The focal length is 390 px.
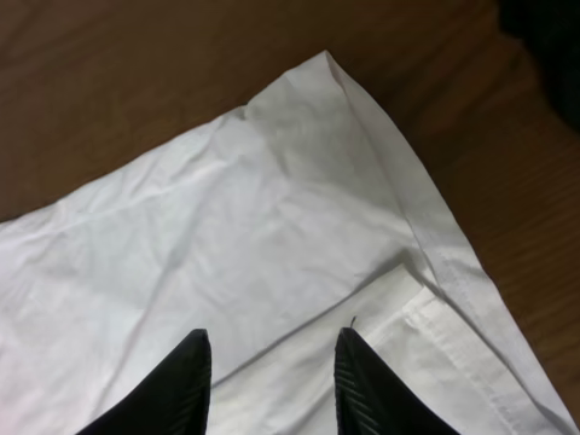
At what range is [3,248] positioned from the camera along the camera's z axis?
1.036 ft

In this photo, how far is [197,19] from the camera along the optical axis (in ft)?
1.01

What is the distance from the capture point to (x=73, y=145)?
31.6 centimetres

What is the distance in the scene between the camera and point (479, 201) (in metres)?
0.24

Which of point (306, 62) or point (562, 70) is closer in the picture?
point (562, 70)

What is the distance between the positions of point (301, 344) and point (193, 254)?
0.315ft

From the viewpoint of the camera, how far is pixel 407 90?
0.848ft

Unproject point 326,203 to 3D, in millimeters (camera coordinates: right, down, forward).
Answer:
(24, -9, 257)

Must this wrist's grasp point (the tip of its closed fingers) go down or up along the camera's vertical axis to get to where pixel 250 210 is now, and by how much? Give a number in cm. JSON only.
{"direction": "up", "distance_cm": 3.9}

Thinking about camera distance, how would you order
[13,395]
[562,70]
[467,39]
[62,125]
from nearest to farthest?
[562,70]
[467,39]
[13,395]
[62,125]

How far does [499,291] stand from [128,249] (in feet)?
0.81

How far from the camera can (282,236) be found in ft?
0.85

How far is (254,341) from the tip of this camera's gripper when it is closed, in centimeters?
16.6

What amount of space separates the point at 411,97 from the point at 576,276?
0.14 m

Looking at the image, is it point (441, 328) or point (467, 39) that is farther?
point (467, 39)

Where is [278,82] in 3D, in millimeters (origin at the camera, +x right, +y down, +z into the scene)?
(-8, -94, 273)

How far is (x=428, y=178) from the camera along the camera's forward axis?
0.24 meters

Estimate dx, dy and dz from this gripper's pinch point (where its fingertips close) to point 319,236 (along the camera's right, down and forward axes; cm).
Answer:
(2.3, -2.2, 16.0)

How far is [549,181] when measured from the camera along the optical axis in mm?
230

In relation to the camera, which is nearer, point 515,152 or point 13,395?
point 515,152

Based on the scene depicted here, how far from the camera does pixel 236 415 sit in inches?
9.76

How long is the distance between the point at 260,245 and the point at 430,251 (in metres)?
0.11

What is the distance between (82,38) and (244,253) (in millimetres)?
247

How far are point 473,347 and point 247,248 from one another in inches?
5.80

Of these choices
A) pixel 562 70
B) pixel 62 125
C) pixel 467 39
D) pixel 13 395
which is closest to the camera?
pixel 562 70

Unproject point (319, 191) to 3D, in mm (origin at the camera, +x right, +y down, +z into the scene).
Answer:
(19, -17, 259)

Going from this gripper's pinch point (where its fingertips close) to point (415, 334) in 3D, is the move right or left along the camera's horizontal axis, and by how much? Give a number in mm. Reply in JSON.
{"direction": "right", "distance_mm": 77}
